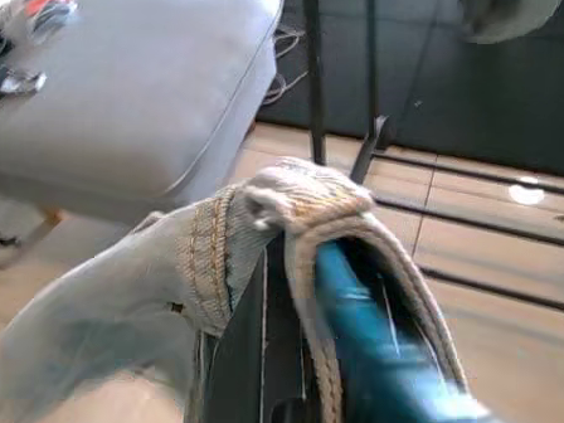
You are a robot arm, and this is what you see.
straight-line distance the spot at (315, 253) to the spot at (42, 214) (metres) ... 1.145
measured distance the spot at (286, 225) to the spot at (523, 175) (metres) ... 1.054
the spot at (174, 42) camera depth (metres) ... 0.834
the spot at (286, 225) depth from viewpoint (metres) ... 0.082
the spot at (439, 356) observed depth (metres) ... 0.080
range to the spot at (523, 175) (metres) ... 1.019
